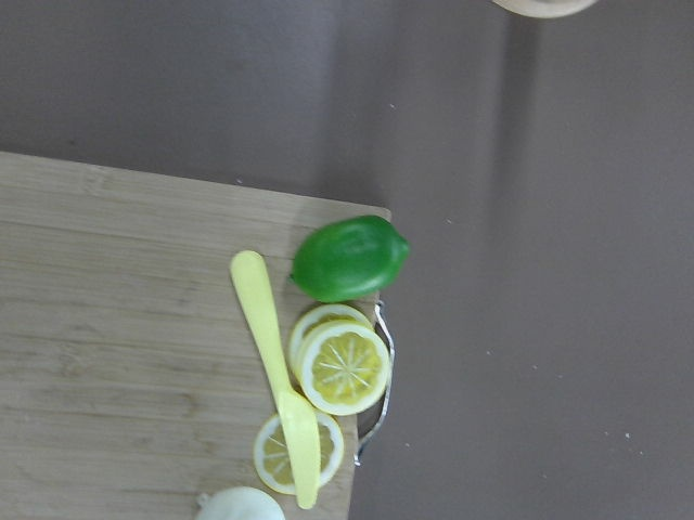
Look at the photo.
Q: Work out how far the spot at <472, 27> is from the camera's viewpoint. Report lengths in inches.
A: Maybe 14.0 inches.
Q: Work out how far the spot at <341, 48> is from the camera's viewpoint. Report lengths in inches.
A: Maybe 13.4 inches.
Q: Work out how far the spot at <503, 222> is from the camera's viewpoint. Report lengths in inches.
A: Maybe 14.4 inches.
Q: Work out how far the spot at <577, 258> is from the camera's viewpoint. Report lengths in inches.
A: Maybe 14.8 inches.
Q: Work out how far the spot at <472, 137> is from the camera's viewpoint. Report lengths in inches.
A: Maybe 14.1 inches.
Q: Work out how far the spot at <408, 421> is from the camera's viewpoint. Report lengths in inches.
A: Maybe 14.1 inches.
